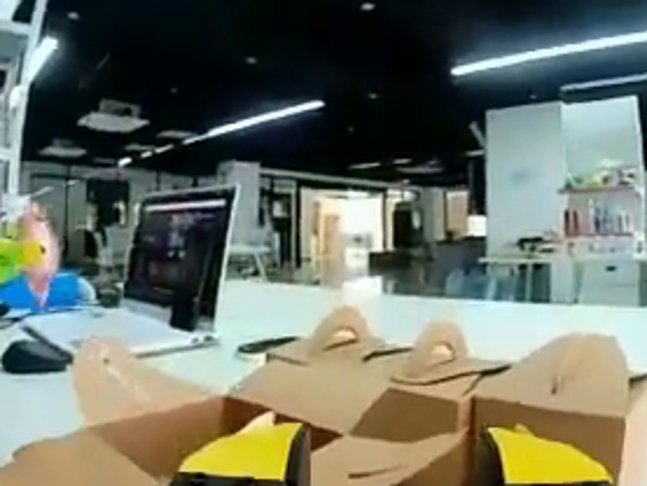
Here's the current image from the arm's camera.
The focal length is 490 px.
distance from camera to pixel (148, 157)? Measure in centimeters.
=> Roughly 562.2 cm.
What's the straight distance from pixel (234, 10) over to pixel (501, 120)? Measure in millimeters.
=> Roughly 2987 mm.
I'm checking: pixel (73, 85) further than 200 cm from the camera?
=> Yes.
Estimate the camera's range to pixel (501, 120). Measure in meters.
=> Roughly 4.863 m.
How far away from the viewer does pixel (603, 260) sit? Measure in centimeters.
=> Roughly 294.8 cm.
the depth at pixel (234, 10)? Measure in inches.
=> Roughly 135.3 in.
